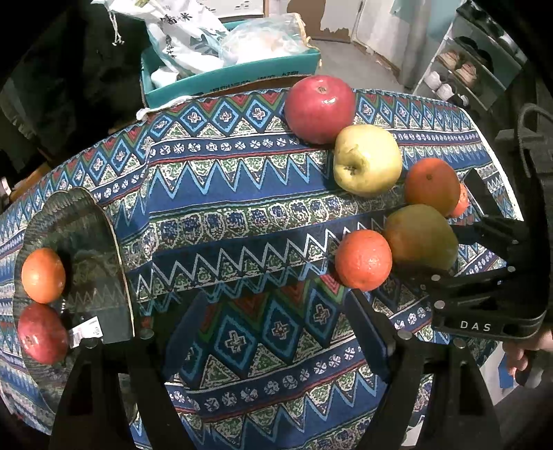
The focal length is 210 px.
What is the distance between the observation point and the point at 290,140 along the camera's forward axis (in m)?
0.21

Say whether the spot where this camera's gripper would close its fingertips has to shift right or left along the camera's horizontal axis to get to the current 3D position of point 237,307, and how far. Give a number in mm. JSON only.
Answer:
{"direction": "left", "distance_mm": 26}

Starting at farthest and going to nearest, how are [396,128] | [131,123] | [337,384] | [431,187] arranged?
1. [131,123]
2. [396,128]
3. [431,187]
4. [337,384]

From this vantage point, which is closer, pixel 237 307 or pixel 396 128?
pixel 237 307

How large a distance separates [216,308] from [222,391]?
0.201ft

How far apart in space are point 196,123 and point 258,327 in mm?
195

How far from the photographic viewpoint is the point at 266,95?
0.683 feet

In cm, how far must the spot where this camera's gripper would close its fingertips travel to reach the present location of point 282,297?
2.5

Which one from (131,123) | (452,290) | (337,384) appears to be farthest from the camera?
(131,123)

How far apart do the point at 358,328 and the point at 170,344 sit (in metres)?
0.08

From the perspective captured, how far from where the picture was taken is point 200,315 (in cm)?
9.9

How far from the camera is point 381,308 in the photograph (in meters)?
0.17

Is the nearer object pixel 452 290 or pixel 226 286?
pixel 452 290

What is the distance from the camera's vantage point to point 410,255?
14.4 cm

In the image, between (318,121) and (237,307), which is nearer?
(237,307)

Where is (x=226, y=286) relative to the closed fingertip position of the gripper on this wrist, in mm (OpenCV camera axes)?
(-34, 2, 12)

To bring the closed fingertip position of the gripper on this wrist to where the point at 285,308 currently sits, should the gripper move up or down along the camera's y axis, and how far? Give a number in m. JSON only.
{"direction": "down", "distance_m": 0.020}

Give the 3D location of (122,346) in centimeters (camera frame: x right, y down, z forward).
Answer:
(-6.2, 4.6, 6.1)

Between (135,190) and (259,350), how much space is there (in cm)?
18.4

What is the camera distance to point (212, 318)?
0.13m

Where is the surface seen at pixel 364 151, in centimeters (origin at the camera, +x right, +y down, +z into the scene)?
(6.9, -6.4, 14.6)

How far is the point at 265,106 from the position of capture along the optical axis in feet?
0.68

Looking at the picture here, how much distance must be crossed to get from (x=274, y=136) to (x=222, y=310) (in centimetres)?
17.0

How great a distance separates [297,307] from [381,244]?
77 millimetres

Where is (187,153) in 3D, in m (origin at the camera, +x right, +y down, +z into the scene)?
(-0.079, -0.072, 0.171)

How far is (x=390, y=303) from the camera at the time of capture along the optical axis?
0.17 m

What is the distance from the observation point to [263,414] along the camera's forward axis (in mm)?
111
